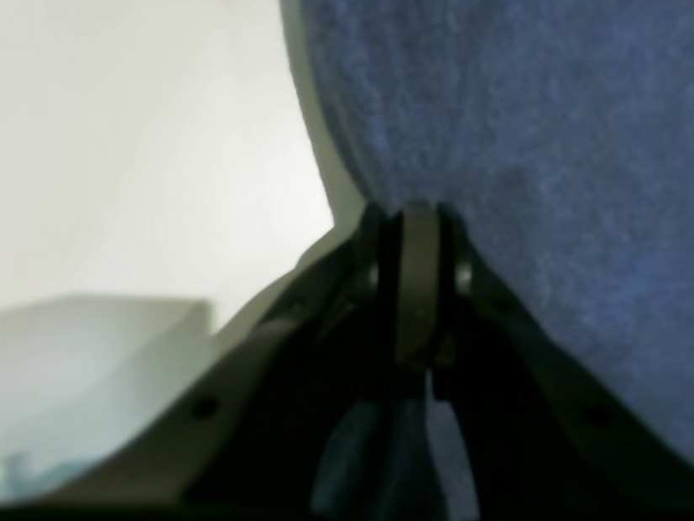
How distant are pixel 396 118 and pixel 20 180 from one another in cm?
9.1

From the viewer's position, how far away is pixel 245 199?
12.8cm

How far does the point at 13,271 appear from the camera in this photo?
4.59 inches

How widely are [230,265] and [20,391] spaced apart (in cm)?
5.3

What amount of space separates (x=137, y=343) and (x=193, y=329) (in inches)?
0.51

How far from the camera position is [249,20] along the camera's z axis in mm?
131

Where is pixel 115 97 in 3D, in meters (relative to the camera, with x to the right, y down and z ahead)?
(-0.057, -0.040, 0.123)

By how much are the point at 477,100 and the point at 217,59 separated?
0.072 metres

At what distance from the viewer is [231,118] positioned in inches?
5.06

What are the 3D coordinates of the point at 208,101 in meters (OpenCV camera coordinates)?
(-0.036, -0.042, 0.127)

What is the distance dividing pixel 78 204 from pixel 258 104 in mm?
51

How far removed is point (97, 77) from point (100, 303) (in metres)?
0.056

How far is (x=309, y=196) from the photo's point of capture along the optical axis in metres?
0.132

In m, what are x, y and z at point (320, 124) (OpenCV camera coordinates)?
(-0.007, -0.039, 0.133)

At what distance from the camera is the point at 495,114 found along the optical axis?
0.420 feet

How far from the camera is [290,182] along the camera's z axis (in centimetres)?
13.1

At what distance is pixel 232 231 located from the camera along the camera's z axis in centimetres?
12.7

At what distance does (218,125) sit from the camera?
0.128 m
